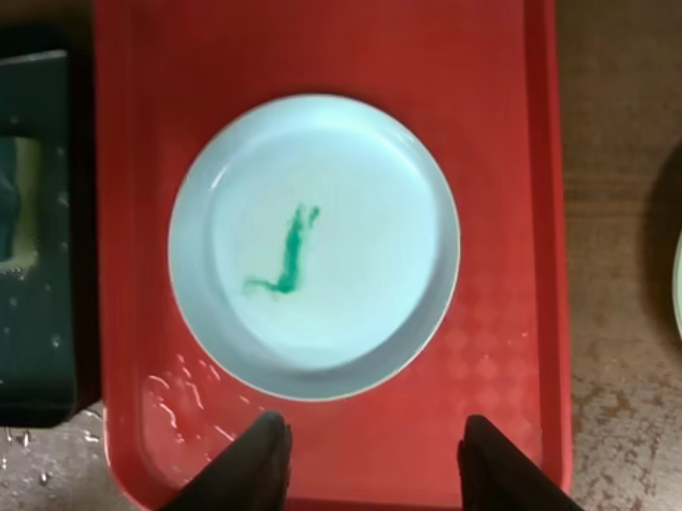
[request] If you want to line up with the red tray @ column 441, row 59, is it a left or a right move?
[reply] For the red tray @ column 441, row 59, it's right.
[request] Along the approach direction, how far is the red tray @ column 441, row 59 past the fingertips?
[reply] The red tray @ column 441, row 59: 25.4 cm.
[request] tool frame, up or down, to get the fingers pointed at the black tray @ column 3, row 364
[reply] Move the gripper down.
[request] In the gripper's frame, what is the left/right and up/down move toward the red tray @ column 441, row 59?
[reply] It's 4.3 cm right and 6.3 cm up.
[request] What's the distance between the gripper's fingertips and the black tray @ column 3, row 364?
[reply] I'd put it at 37.8 cm.
